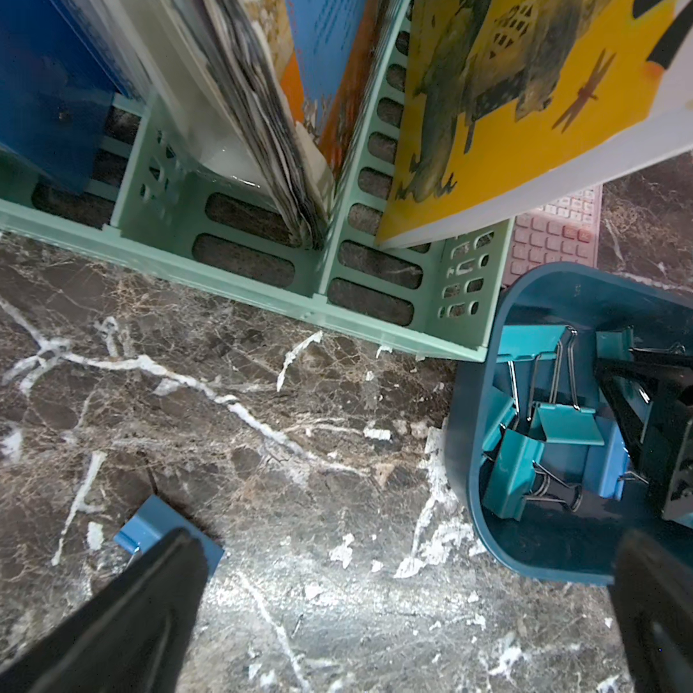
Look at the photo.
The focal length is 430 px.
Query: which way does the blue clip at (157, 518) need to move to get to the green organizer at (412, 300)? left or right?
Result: Right
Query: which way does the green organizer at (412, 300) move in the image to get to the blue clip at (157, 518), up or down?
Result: Down
